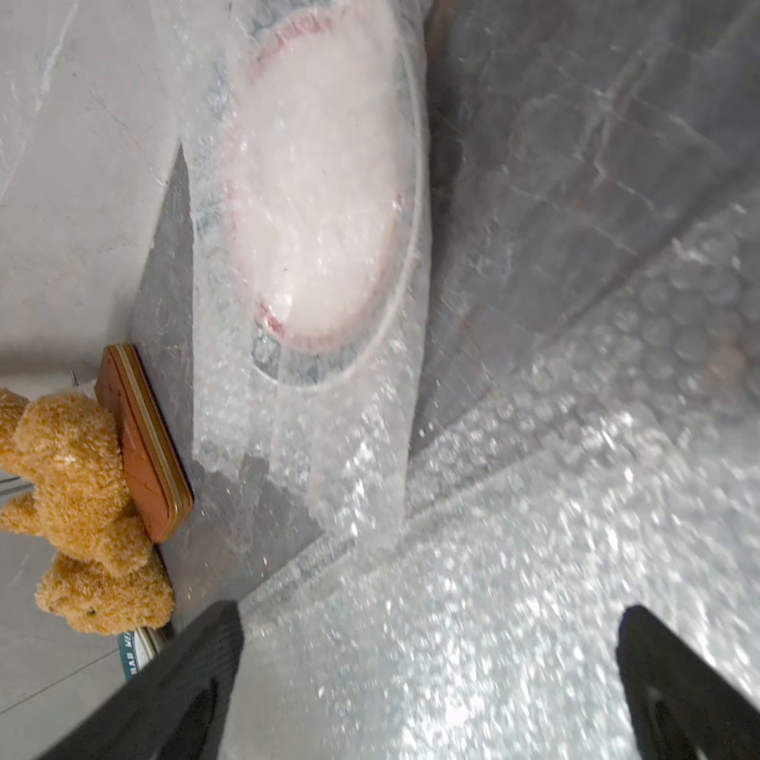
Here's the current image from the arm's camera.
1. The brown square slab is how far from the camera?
42.5 centimeters
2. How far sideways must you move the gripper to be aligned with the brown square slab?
left 29.7 centimeters
